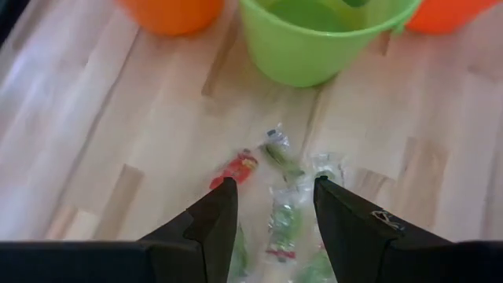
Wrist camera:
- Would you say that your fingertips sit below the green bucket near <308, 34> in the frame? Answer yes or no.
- Yes.
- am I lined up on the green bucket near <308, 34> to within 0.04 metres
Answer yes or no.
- no
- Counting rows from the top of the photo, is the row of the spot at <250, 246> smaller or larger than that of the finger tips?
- Larger.
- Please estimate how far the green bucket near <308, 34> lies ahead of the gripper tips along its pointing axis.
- About 7.6 centimetres.
